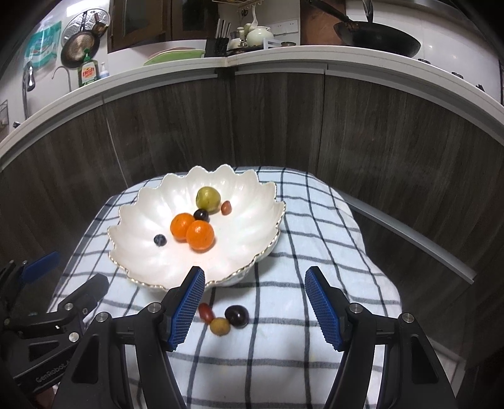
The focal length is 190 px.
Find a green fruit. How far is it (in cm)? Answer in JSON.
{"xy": [207, 198], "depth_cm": 34.1}
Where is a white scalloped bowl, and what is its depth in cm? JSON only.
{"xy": [247, 235], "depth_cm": 31.7}
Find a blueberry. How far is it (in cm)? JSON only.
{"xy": [160, 240], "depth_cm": 29.7}
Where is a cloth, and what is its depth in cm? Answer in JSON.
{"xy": [279, 361], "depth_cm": 16.8}
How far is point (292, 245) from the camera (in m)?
0.303
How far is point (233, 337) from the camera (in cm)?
19.4
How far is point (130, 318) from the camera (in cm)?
6.6
